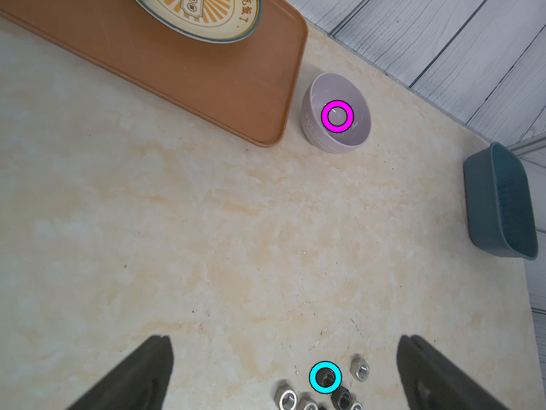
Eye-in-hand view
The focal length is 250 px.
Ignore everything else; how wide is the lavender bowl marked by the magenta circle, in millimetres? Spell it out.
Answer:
One hundred sixteen millimetres.
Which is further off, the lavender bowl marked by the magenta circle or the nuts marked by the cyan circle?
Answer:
The lavender bowl.
